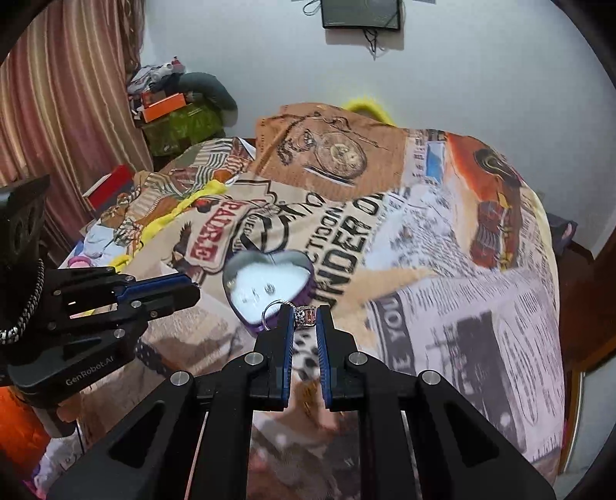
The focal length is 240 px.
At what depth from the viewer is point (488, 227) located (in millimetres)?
340

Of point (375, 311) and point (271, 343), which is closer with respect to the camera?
point (271, 343)

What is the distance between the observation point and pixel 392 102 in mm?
1032

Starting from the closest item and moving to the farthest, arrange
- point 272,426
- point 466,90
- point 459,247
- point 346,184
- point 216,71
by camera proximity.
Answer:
point 272,426
point 459,247
point 346,184
point 466,90
point 216,71

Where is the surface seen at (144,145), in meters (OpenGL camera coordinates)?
(-1.167, 0.819, -1.370)

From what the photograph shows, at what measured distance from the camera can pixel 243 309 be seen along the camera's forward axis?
0.231m

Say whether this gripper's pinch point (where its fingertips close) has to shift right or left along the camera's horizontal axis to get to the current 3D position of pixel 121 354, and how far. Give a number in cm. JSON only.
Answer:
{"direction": "left", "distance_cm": 9.3}

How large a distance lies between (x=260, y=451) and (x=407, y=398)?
12.3 centimetres

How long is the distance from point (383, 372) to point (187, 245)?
322 millimetres

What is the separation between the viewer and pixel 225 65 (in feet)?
3.882

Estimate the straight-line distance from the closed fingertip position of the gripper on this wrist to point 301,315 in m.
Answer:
0.007

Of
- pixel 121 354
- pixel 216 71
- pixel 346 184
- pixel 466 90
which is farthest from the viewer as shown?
pixel 216 71

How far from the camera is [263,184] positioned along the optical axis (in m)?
0.521

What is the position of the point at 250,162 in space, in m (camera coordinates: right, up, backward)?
(-0.207, 0.388, -0.934)

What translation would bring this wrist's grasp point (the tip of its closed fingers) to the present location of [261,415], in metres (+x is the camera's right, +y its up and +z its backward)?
(-0.030, -0.084, -0.017)

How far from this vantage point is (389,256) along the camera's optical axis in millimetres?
278

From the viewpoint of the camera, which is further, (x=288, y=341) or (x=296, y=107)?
(x=296, y=107)

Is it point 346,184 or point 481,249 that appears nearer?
point 481,249

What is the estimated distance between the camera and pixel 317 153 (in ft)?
1.700

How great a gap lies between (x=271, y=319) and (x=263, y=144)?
0.498 metres

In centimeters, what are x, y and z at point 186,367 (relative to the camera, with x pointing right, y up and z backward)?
(-11.8, -11.8, -20.6)

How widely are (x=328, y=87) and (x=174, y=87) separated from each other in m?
0.955

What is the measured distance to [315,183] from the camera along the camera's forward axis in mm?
493

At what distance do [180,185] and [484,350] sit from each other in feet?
3.461

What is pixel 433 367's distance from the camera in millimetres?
165

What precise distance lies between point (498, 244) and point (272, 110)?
150.9cm

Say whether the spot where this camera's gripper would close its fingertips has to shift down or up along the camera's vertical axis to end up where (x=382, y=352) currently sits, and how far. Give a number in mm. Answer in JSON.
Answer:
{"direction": "down", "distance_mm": 44}
